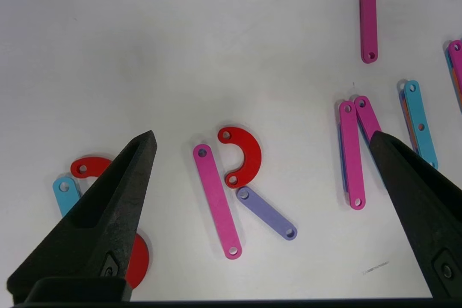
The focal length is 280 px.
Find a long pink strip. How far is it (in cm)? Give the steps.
Position in the image: (347, 114)
Edge pixels: (345, 101), (357, 209)
Apparent size = √((357 − 345)² + (209 − 101)²) = 109 px
Real size ≈ 13.0 cm
Depth = focal length × real size / apparent size = 280 × 13.0 / 109 = 33.4 cm
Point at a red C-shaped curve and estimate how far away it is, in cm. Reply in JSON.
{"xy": [235, 136], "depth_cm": 30.6}
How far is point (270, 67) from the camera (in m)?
0.317
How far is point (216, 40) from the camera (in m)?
0.306
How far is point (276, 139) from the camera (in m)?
0.320
